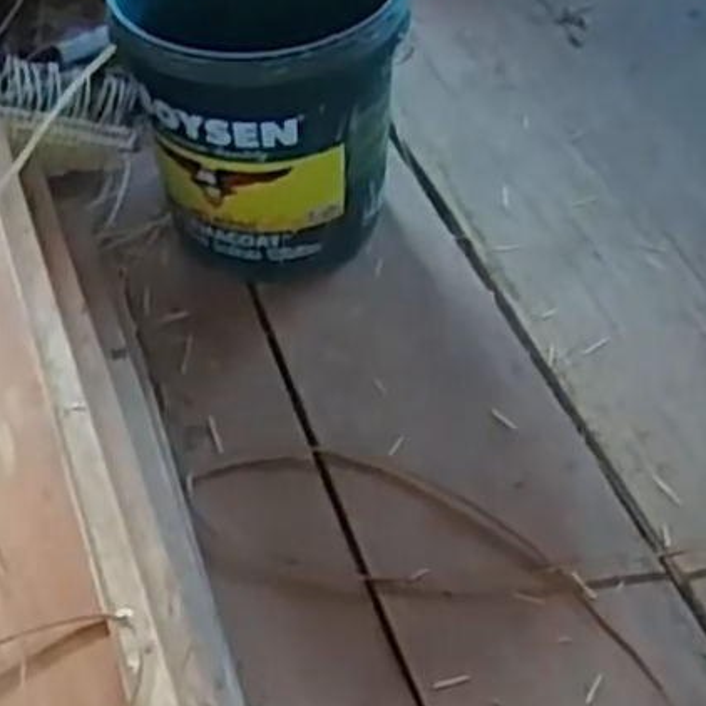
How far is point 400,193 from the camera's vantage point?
4.581 feet

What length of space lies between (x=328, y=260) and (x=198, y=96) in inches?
11.05

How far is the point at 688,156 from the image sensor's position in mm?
1373

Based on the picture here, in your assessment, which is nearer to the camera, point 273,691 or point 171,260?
point 273,691

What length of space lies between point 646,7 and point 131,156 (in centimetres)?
80.9

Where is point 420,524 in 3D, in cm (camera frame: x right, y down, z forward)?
(6.6, 16.7, 106.6)

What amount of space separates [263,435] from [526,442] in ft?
0.90

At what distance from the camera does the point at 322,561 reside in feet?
3.43

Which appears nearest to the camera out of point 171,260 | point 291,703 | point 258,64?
point 291,703

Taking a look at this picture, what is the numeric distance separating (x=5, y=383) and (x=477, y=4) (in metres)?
1.15

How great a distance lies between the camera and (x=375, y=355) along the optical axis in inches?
47.72

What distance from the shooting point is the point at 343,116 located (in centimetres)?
114.0

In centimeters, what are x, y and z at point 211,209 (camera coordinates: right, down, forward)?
(-15.8, -16.0, 122.5)

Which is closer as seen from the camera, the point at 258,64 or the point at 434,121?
the point at 258,64

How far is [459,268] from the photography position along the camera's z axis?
1306 millimetres

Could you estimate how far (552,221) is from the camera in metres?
1.36

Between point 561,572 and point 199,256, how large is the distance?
588 millimetres

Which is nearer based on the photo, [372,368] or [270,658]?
[270,658]

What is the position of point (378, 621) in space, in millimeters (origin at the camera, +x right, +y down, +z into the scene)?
(24, 245, 1001)

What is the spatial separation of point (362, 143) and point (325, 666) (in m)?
0.55

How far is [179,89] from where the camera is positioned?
43.16 inches

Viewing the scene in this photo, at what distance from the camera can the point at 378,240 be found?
1.34m

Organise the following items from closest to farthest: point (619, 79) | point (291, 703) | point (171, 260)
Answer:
1. point (291, 703)
2. point (171, 260)
3. point (619, 79)
